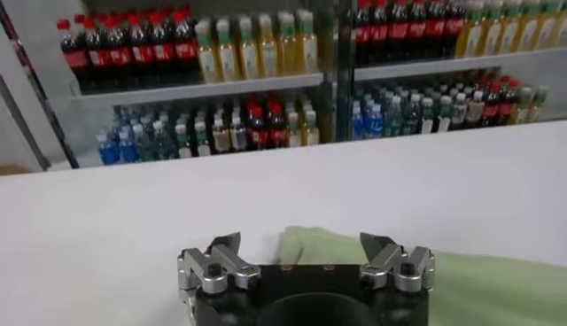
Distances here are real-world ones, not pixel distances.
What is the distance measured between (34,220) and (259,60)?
868mm

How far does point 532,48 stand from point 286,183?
1.334 meters

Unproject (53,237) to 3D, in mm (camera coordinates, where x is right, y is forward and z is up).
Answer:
(-235, 291, -73)

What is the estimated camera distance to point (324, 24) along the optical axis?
0.971 m

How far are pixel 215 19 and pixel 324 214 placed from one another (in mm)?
1015

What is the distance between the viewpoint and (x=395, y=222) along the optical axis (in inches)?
11.26

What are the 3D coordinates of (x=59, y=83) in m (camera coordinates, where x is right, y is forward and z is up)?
(-1.008, 1.280, 0.365)

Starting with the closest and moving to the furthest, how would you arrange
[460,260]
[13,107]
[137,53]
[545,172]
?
[460,260], [545,172], [137,53], [13,107]

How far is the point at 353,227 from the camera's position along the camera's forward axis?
0.284 metres

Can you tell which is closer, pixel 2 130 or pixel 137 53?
pixel 137 53

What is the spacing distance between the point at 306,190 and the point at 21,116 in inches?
76.80

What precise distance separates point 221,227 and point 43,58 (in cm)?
146.2

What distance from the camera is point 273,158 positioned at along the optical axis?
393 mm

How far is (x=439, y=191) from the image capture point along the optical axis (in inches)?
12.62

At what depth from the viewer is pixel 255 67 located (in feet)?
3.430

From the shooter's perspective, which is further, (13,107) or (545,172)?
(13,107)

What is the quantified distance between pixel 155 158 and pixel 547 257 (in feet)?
3.816

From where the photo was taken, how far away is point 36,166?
5.633ft

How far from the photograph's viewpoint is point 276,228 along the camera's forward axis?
0.942 feet

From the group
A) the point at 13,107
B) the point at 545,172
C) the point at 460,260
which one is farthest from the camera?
the point at 13,107

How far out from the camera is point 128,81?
1.017 meters

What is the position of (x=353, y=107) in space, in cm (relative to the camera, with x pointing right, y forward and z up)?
(27.3, 117.2, 23.4)
